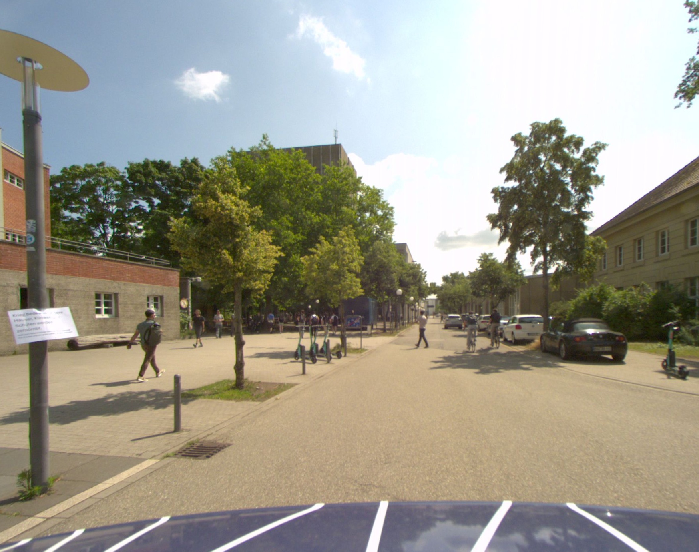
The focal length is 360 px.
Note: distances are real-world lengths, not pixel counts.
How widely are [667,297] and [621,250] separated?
1047 cm

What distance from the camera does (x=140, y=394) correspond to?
26.4 ft

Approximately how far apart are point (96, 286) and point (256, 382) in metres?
12.3

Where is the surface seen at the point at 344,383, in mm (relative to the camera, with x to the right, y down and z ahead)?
(-99, 2748, 9093)

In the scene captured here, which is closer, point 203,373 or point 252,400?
point 252,400

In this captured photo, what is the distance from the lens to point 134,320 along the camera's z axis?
19380mm

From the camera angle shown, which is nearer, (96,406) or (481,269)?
(96,406)

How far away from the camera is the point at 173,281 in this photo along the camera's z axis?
2236 centimetres

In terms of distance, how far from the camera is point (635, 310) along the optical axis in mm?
16557

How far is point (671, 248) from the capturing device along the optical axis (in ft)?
64.2

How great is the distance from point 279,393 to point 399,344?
43.1 feet

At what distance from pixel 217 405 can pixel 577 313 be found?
19.4m

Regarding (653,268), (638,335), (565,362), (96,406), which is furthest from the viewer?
(653,268)

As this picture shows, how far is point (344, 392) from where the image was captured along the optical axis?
797cm

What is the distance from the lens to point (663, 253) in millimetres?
20767

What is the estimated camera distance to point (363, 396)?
7.52 m

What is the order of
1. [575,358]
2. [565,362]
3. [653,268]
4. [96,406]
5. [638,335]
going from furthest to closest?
[653,268], [638,335], [575,358], [565,362], [96,406]

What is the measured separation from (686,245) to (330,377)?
21094 millimetres

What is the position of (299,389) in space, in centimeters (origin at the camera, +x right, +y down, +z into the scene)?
(-114, 268, 848)

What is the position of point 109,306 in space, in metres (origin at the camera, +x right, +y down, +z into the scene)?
(-11.35, 1.61, 18.67)

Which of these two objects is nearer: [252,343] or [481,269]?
[252,343]

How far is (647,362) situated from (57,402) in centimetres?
1515

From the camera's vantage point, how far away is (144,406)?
7.07m
